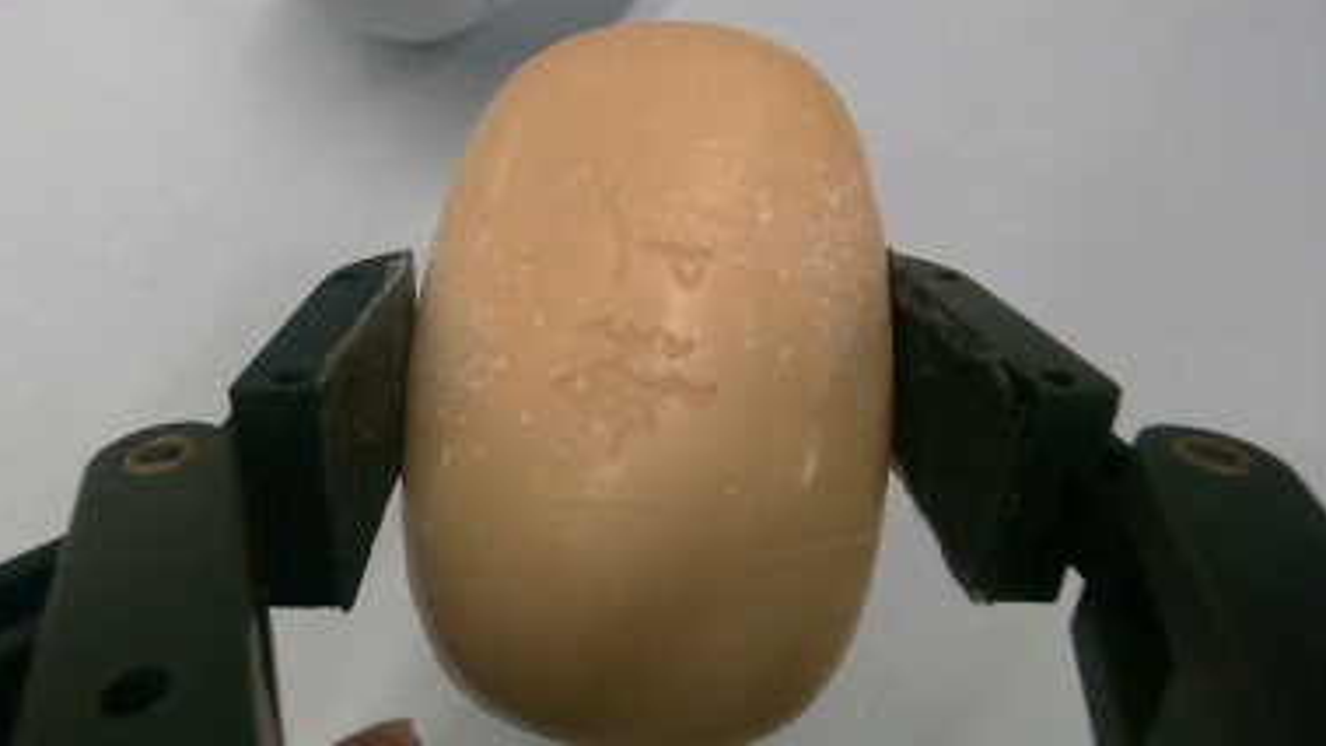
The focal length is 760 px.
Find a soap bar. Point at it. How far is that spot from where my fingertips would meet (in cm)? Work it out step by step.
Where the fingertips would meet: at (625, 293), depth: about 10.8 cm
Soap bar: at (649, 387), depth: about 7.9 cm
Ahead = object depth - fingertip depth = 7.9 - 10.8 = -2.9 cm
Right of the fingertips: about 0.1 cm
Down from the fingertips: about 1.1 cm
Straight-line distance = sqrt(ahead^2 + right^2 + down^2) = sqrt((-2.9)^2 + 0.1^2 + 1.1^2) = 3.1 cm
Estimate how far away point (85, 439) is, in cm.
20.1
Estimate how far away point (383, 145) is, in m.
0.216
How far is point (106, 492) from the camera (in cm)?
6.7
